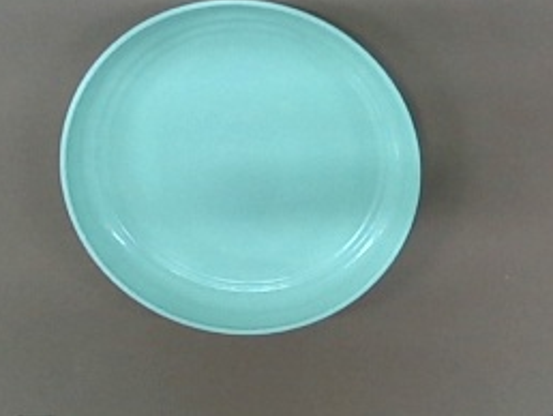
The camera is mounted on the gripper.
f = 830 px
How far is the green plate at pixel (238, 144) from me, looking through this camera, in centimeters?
47.5 cm

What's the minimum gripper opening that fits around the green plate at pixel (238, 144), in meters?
0.196 m

